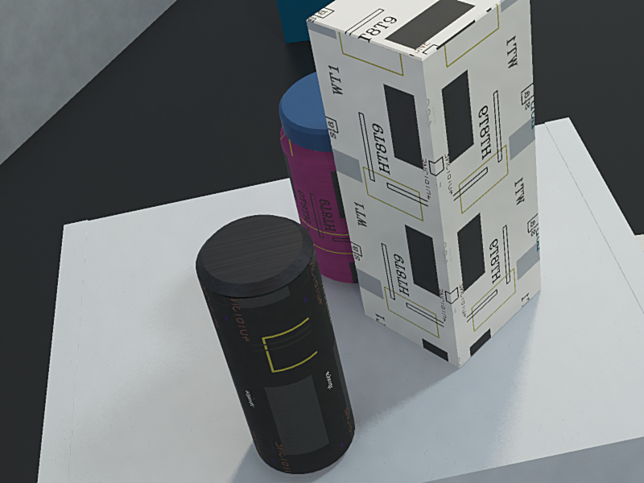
**in the picture how much farther away the surface at (49, 298) is than the surface at (350, 482)
(Unit: centimetres) Number only.**
232.6

**i need the depth for the surface at (411, 3)
(Unit: centimetres) Number only.**
46.7

**Please tell me the depth of the surface at (507, 255) as seen from the camera. (Unit: centimetres) Number only.**
54.8

